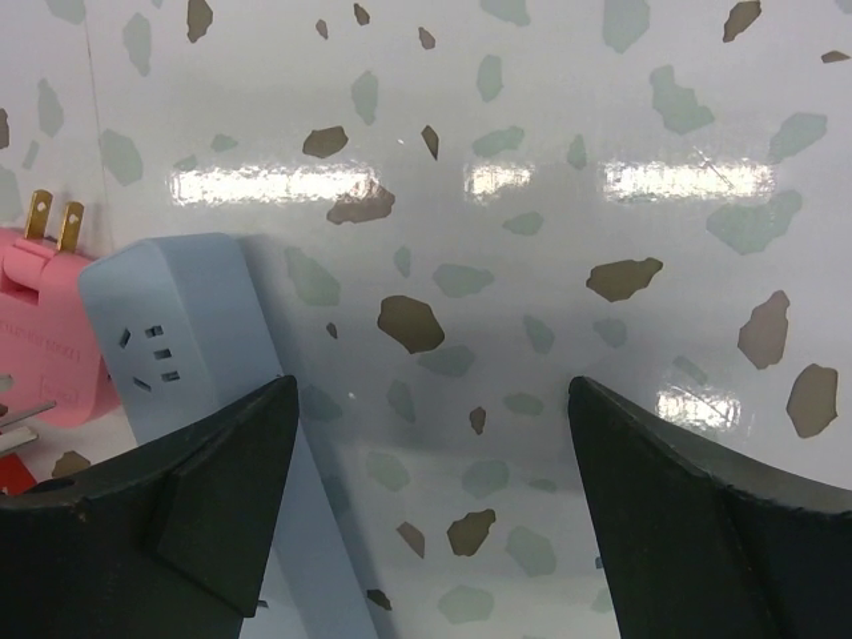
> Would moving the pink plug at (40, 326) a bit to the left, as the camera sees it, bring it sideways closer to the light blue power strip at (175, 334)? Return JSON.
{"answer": "no"}
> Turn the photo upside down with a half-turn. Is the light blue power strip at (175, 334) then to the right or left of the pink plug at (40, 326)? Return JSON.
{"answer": "left"}
